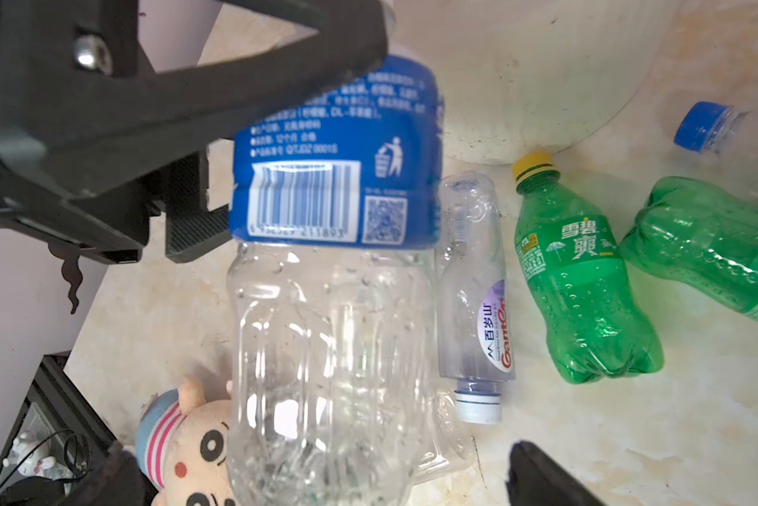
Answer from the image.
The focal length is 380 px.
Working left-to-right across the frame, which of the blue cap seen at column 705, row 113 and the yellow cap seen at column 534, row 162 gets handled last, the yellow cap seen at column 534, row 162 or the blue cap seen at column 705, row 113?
the blue cap
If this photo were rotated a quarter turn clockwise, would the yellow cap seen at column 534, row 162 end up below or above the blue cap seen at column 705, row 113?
above
